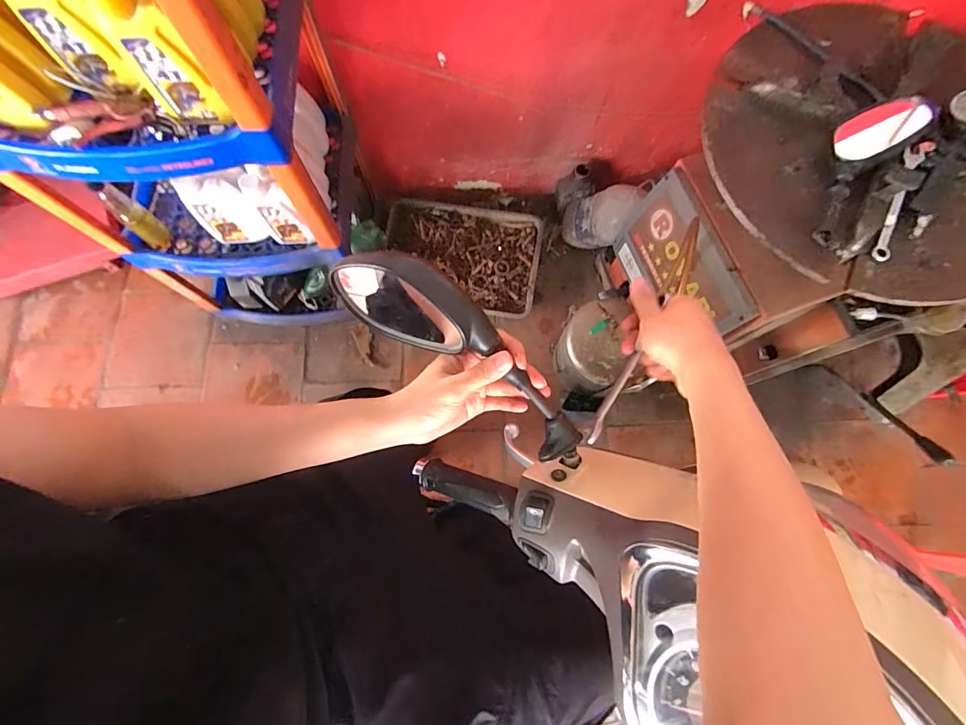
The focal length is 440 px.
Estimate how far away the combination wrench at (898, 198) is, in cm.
62.9
